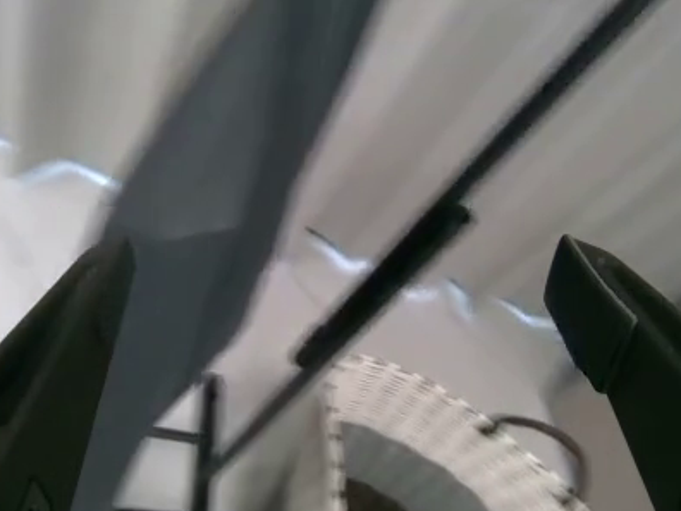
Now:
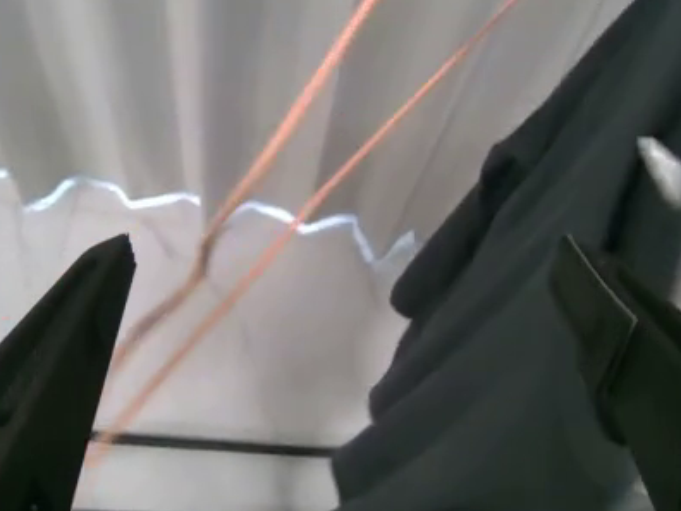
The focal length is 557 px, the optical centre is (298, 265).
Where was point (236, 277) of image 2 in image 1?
[38, 232]
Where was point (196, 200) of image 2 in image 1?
[8, 148]
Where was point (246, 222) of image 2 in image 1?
[65, 183]
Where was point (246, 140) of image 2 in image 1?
[74, 75]
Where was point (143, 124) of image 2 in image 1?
out of view
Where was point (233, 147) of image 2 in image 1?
[57, 80]
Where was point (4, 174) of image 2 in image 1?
out of view
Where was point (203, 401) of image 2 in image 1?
out of view
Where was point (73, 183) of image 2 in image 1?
out of view
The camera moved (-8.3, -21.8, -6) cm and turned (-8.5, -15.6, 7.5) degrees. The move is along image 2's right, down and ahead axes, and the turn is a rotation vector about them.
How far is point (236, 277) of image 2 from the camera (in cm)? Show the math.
In image 1: (38, 232)
Lens distortion: small
Corrected for the turn = (38, 232) rotated by (8.5, 15.6, -7.5) degrees = (196, 176)
Parallax in y = 176 - 277 = -101 px
Pixels from centre = 176 - 265 = -89 px
Depth = (focal length * move down - pixels from centre * move ahead) / parallax = (557 * (-21.8) - (-89) * (-6)) / (-101) = (-12142.6 - 534) / (-101) = -12676.6 / (-101) = 125.5 cm
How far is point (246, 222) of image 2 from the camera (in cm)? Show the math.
In image 1: (65, 183)
Lens distortion: small
Corrected for the turn = (65, 183) rotated by (8.5, 15.6, -7.5) degrees = (211, 126)
Parallax in y = 126 - 222 = -96 px
Pixels from centre = 126 - 265 = -139 px
Depth = (focal length * move down - pixels from centre * move ahead) / parallax = (557 * (-21.8) - (-139) * (-6)) / (-96) = (-12142.6 - 834) / (-96) = -12976.6 / (-96) = 135.2 cm
